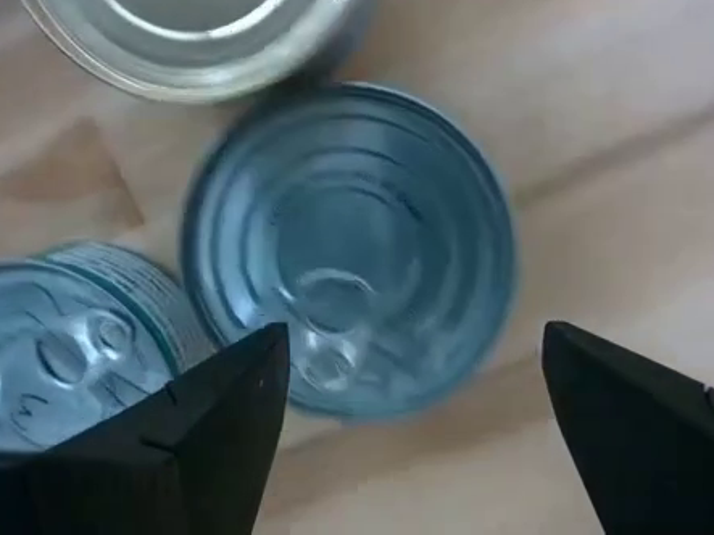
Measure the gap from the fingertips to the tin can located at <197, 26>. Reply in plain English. 3.3 in in a straight line.
